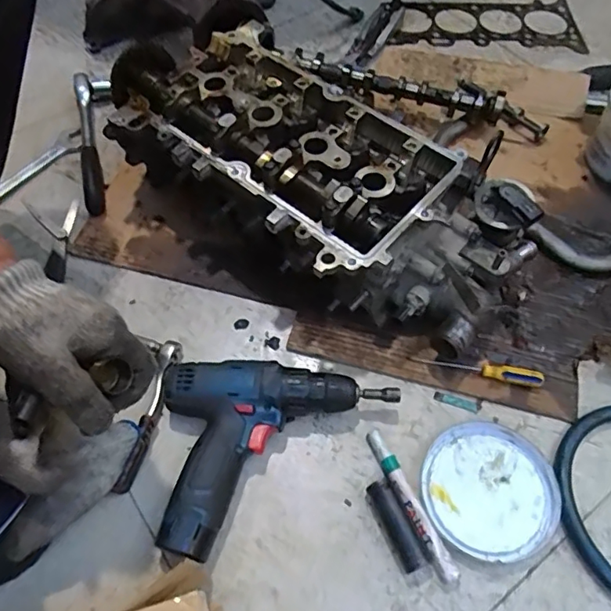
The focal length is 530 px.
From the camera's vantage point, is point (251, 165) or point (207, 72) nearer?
point (251, 165)

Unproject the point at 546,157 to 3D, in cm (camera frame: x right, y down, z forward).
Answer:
(32.3, -19.8, 71.3)

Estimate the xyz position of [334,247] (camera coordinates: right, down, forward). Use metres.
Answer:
(0.027, -0.052, 0.484)

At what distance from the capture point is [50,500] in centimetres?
41.7

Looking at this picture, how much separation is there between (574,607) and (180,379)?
395mm

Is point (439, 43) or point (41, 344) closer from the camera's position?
point (41, 344)

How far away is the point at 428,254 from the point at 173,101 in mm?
310

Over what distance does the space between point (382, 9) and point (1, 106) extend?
61.4 cm

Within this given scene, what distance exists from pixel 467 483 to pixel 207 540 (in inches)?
9.43

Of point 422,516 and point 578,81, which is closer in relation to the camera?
point 422,516

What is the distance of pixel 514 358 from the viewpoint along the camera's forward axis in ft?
1.848

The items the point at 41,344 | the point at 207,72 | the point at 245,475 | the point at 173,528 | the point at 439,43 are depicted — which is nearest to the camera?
the point at 41,344

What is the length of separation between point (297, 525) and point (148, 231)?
14.97 inches

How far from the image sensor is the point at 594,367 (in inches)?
22.20

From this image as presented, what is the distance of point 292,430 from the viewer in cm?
52.3

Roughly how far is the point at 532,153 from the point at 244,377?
50.7 cm

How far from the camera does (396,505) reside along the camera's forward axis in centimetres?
47.0

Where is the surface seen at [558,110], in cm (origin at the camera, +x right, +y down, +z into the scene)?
(36.1, -27.8, 75.8)

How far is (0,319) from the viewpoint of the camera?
0.338 meters

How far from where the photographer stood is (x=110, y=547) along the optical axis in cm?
46.7

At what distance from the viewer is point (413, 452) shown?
51.6 cm

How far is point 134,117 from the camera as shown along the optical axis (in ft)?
1.893

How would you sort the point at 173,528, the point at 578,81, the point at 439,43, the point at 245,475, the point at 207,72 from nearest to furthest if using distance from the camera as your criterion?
the point at 173,528
the point at 245,475
the point at 207,72
the point at 578,81
the point at 439,43
